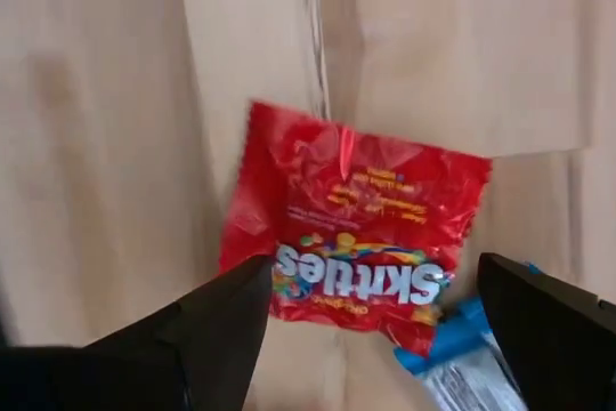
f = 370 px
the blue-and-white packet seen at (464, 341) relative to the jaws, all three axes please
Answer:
Travel 3.0 centimeters to the right, 3.2 centimeters down and 0.6 centimeters forward.
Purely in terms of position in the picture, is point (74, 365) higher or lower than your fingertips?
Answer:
In the picture, point (74, 365) appears lower than the fingertips.
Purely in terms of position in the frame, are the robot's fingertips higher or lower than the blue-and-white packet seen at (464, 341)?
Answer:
In the frame, the robot's fingertips appear higher than the blue-and-white packet seen at (464, 341).
